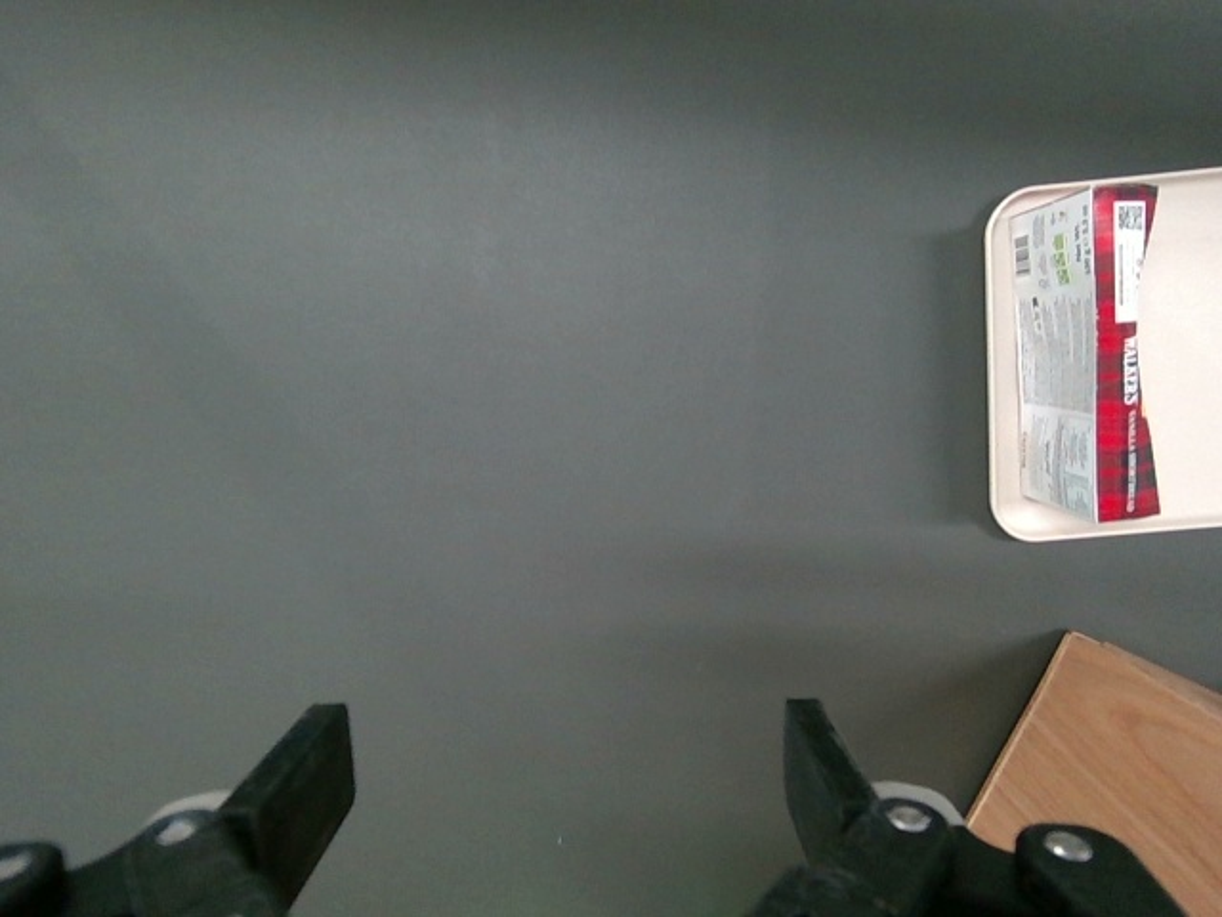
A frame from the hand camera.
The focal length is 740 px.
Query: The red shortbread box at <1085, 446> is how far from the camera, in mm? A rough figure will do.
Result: 479 millimeters.
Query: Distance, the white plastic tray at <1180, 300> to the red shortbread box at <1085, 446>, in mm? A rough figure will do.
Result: 176 millimeters.
